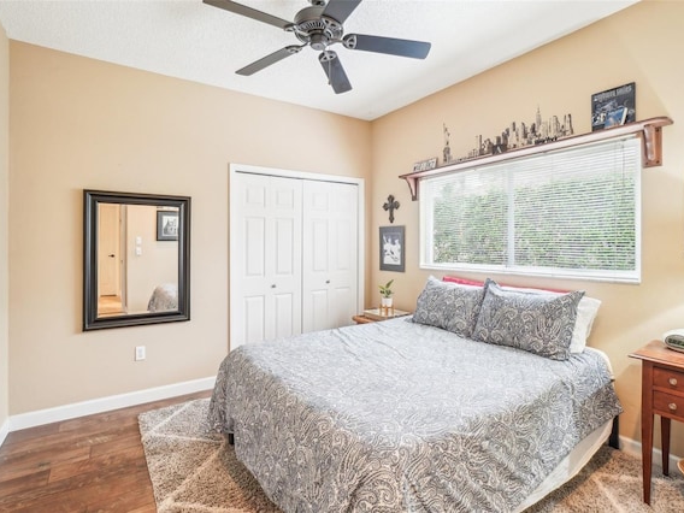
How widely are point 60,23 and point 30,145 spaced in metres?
0.89

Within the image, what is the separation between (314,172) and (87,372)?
110 inches

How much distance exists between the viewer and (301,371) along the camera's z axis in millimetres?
1999

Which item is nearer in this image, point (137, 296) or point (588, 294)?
point (588, 294)

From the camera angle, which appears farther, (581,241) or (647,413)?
(581,241)

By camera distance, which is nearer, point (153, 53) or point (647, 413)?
point (647, 413)

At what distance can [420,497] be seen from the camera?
1.27m

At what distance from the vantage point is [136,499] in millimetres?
1983

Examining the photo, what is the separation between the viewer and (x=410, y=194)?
13.3 feet

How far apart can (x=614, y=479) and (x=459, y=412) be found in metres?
1.34

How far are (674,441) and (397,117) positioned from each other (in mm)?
3536

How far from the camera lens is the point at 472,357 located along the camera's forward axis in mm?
2269

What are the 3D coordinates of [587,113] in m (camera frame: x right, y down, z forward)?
(1.67, -0.97, 2.58)

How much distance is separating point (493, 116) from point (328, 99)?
64.0 inches

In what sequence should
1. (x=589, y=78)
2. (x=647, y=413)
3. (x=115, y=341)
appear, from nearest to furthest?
(x=647, y=413), (x=589, y=78), (x=115, y=341)

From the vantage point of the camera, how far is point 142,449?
247 centimetres

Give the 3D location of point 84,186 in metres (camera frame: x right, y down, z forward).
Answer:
(-2.04, -0.56, 2.97)

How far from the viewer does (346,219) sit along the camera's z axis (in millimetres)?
4395

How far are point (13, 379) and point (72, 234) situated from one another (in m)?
1.14

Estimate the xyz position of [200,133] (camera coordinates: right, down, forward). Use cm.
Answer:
(-131, -114, 347)

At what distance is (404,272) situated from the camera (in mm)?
4134

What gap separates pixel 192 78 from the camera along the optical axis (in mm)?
3372

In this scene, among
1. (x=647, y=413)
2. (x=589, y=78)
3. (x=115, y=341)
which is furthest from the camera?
(x=115, y=341)
